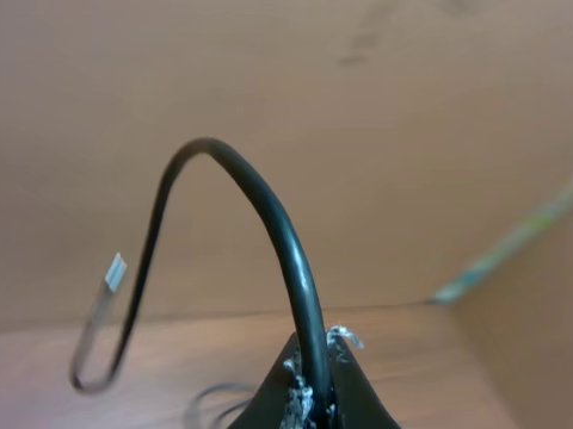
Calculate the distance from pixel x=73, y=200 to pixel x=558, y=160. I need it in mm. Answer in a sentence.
From pixel x=73, y=200 to pixel x=558, y=160 it is 809 mm.

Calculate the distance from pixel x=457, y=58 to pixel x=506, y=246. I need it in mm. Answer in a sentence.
From pixel x=457, y=58 to pixel x=506, y=246 it is 638 mm.

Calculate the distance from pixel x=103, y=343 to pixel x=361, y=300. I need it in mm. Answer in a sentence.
From pixel x=103, y=343 to pixel x=361, y=300 it is 532 mm.

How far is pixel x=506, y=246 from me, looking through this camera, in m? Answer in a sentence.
Looking through the camera, pixel x=506, y=246 is about 0.928 m away.

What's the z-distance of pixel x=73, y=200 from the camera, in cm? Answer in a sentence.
Seen from the camera, pixel x=73, y=200 lies at a depth of 46.9 cm.

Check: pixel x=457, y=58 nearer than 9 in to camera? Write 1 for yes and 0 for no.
0

